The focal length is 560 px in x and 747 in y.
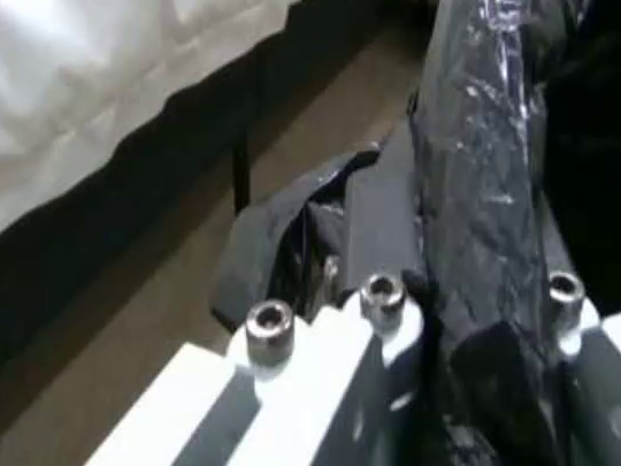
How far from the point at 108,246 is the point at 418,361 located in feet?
1.852

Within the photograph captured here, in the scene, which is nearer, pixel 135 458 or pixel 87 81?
pixel 135 458

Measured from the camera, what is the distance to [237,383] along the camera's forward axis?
8.7 cm

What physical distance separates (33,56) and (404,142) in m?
0.368

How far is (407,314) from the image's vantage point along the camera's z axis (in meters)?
0.096

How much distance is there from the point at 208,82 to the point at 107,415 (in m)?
0.331

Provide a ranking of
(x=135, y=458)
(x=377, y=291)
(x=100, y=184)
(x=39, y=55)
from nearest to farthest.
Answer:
(x=135, y=458), (x=377, y=291), (x=39, y=55), (x=100, y=184)

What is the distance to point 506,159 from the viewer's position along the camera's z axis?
0.096 metres

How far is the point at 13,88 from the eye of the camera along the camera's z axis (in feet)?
1.335

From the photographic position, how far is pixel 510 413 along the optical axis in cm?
8.7

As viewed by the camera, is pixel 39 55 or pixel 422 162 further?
pixel 39 55

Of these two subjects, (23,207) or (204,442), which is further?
(23,207)

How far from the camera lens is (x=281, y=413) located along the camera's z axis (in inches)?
3.06

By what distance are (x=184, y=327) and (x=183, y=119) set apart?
264mm

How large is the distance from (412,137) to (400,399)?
0.048 metres

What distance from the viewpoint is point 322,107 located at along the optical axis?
4.200ft

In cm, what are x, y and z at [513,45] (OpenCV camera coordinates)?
(3.9, -2.7, 10.3)

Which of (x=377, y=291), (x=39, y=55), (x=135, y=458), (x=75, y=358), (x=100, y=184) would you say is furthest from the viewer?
(x=75, y=358)

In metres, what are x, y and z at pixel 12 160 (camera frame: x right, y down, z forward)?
(-0.213, -0.041, 0.430)

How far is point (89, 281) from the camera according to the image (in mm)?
599

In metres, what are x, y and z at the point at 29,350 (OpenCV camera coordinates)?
(-0.364, 0.112, 0.798)

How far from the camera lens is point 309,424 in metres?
0.076

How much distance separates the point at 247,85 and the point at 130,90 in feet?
0.907
